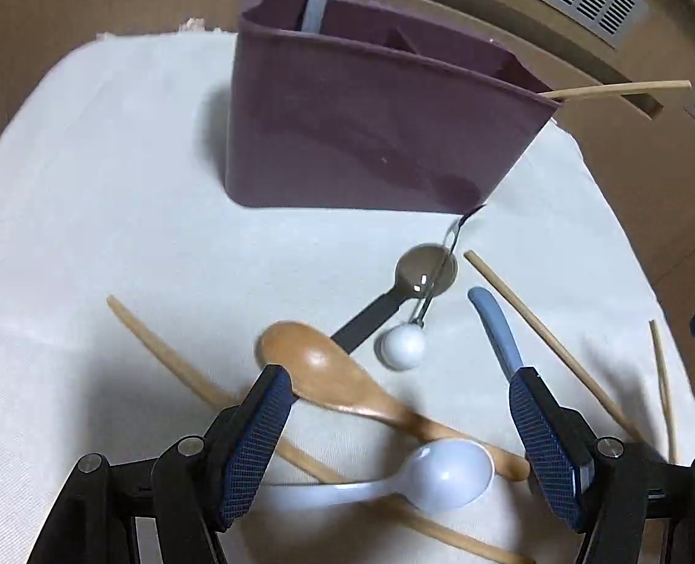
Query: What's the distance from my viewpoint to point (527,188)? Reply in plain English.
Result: As far as I can tell, point (527,188) is 30.3 cm from the camera.
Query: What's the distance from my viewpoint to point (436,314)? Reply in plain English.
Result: As far as I can tell, point (436,314) is 20.4 cm from the camera.
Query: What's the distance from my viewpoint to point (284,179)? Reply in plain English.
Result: As far as I can tell, point (284,179) is 19.6 cm from the camera.
